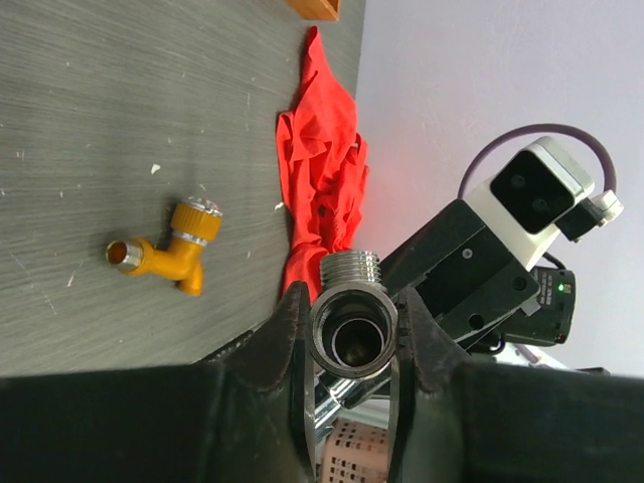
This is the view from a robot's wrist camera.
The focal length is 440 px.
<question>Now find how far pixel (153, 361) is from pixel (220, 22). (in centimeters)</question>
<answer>About 30.6 centimeters.</answer>
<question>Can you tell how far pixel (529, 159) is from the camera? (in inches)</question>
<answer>Roughly 9.1 inches.</answer>
